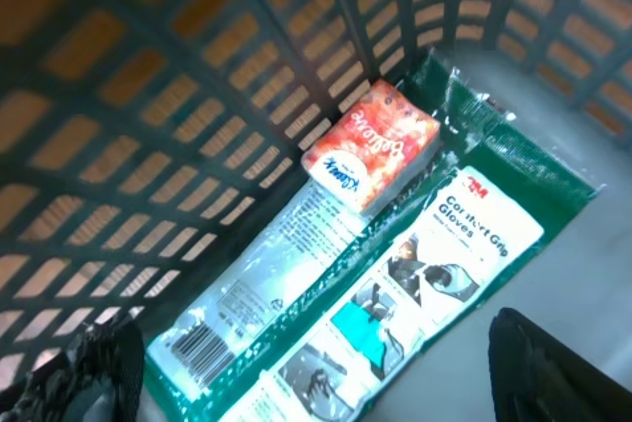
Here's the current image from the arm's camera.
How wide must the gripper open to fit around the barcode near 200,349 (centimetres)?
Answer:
roughly 3.0 cm
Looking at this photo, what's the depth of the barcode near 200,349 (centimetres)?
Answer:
roughly 28.0 cm
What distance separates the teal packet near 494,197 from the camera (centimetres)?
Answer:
roughly 26.2 cm
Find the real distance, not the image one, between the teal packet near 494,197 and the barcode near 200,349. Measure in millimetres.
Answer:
roughly 211 mm
